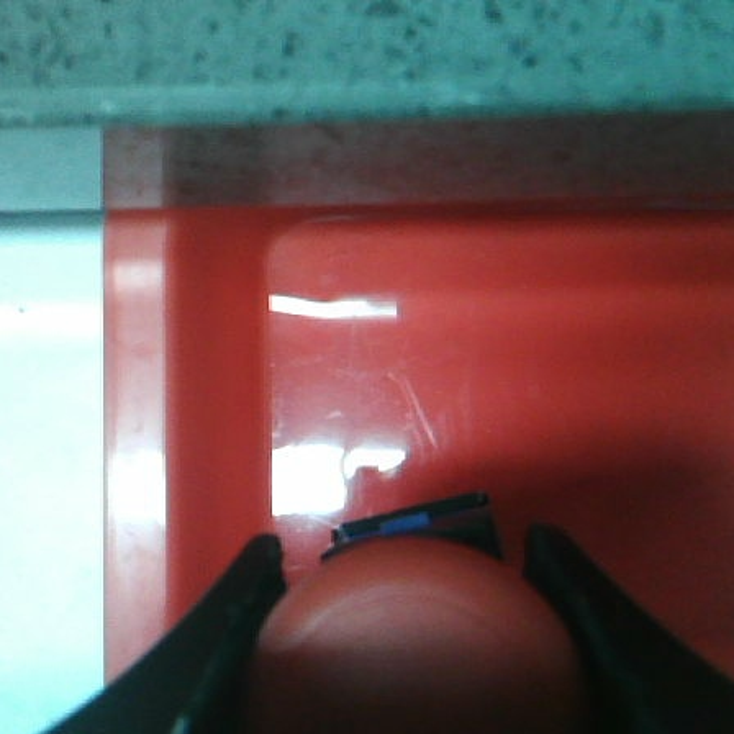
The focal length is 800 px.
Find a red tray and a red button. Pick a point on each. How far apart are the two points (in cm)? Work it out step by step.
Red tray: pixel (621, 377), depth: about 17.7 cm
Red button: pixel (413, 666), depth: about 8.3 cm
Offset across the image: about 5.5 cm
Depth offset = 17.7 - 8.3 = 9.4 cm
Distance = sqrt(offset across the image^2 + depth offset^2) = sqrt(5.5^2 + 9.4^2) = 10.9 cm
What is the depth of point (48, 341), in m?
0.18
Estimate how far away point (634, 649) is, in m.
0.08
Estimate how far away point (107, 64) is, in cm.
8.8
